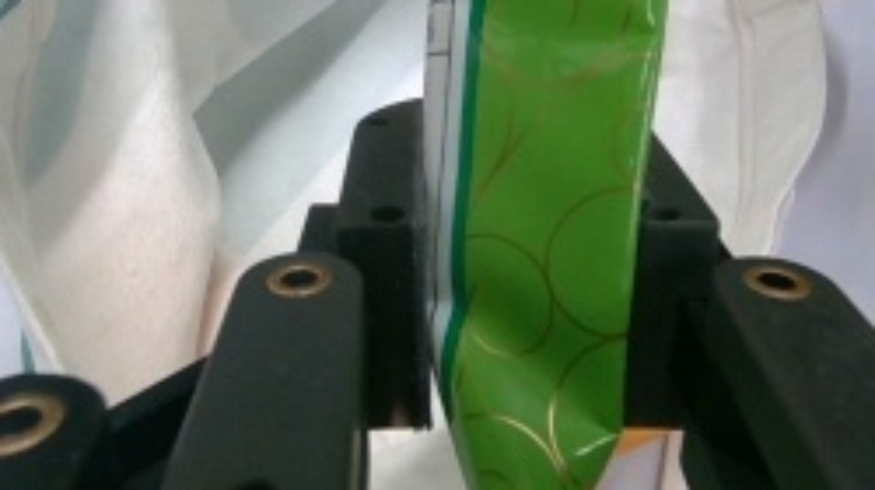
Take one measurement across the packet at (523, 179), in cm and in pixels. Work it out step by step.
Real size ≈ 2.3 cm
Endpoints: (429, 174), (638, 187)
Apparent size = √((638 − 429)² + (187 − 174)²) = 209 px
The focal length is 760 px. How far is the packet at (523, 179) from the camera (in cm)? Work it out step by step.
Depth = focal length × real size / apparent size = 760 × 2.3 / 209 = 8.4 cm
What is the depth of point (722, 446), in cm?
7.7
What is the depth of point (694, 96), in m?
0.28
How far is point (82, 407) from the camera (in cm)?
6.1
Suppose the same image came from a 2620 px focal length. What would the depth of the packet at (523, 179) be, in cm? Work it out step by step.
Depth = focal length × real size / apparent size = 2620 × 2.3 / 209 = 28.8 cm
